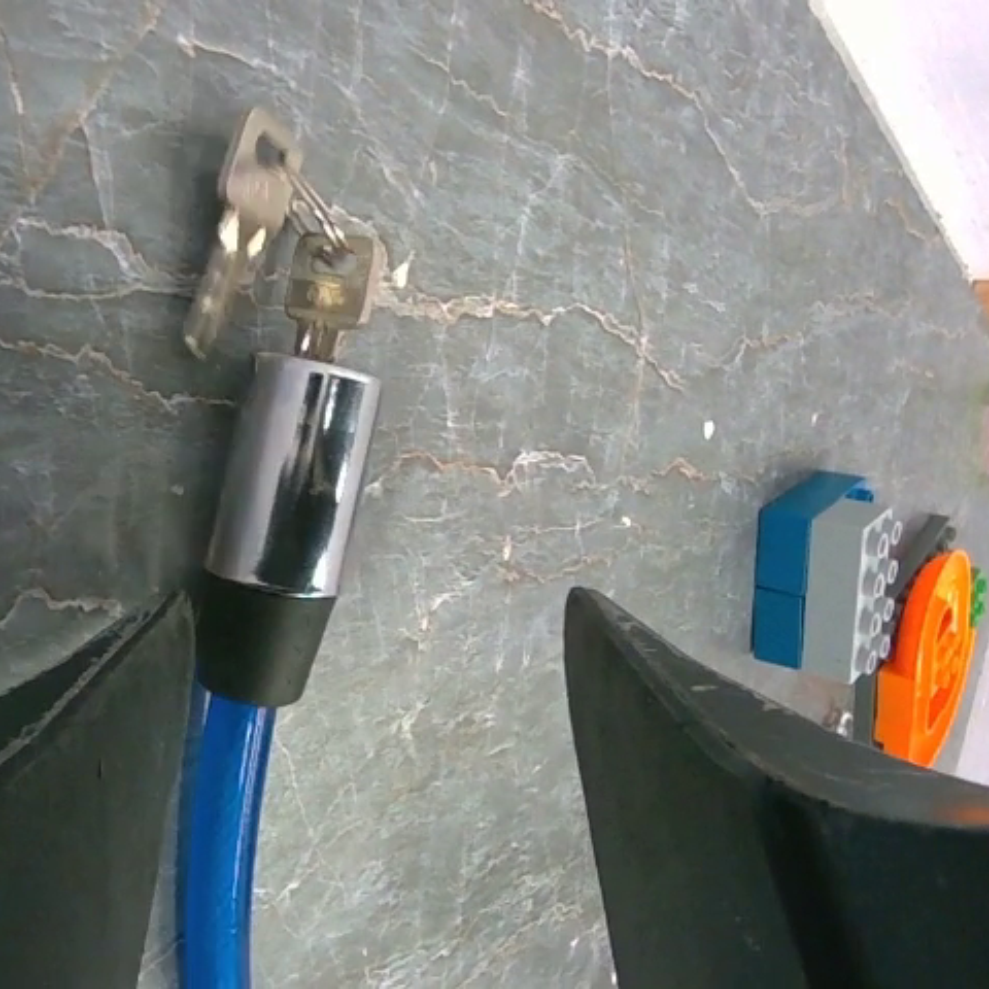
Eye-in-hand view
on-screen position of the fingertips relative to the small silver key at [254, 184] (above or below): below
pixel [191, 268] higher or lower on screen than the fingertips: higher
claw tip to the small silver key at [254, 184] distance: 77 mm
